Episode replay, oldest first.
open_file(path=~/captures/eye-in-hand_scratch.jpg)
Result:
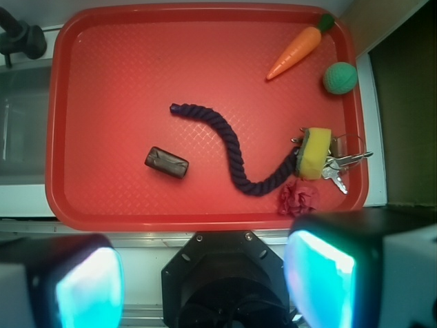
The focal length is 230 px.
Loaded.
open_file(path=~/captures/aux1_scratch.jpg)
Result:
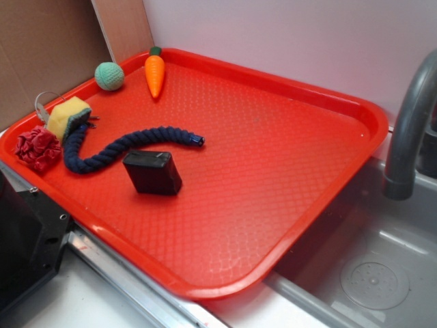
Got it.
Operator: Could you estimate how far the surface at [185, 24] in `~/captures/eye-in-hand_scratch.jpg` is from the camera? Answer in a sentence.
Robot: The surface at [185, 24] in `~/captures/eye-in-hand_scratch.jpg` sits about 315 mm away.
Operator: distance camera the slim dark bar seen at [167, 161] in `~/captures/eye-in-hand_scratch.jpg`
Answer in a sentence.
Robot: That's 271 mm.
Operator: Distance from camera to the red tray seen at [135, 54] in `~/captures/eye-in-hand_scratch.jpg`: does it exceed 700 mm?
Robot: no
